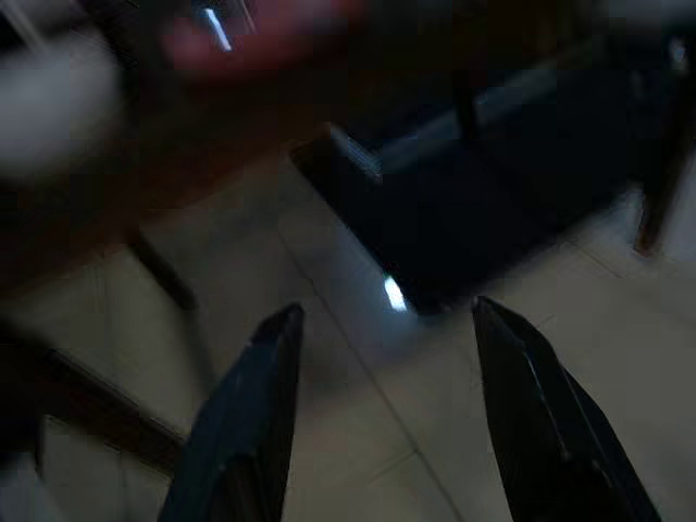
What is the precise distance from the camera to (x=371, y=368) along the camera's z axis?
0.876 meters

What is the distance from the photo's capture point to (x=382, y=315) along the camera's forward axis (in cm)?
95.1

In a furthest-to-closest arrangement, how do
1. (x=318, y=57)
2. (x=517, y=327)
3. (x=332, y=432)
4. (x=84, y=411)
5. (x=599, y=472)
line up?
(x=332, y=432)
(x=84, y=411)
(x=318, y=57)
(x=517, y=327)
(x=599, y=472)

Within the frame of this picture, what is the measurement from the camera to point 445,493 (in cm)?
70.6

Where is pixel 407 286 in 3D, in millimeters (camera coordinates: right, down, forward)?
(124, 59, 987)

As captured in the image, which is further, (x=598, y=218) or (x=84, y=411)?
(x=598, y=218)

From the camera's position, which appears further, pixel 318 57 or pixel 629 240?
pixel 629 240

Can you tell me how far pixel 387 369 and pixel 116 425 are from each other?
0.514 meters

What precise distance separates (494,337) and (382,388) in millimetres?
783

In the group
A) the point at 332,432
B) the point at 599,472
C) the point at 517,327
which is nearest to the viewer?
the point at 599,472

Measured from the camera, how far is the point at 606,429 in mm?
71

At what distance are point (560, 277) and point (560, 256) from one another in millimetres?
61

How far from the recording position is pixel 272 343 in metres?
0.104

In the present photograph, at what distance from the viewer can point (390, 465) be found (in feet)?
2.466

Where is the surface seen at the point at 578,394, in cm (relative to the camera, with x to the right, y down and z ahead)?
(3.8, 2.3, 7.5)

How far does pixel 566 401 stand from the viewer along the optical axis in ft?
0.240

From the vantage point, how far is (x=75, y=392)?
415mm

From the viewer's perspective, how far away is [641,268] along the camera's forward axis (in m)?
0.893

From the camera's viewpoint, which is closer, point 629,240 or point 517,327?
point 517,327

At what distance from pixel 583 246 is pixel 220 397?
1.027 meters

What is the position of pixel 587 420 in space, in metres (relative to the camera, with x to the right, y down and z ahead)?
(0.038, 0.026, 0.071)

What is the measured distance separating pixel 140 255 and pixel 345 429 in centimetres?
57.2

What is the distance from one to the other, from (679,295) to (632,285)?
78 mm
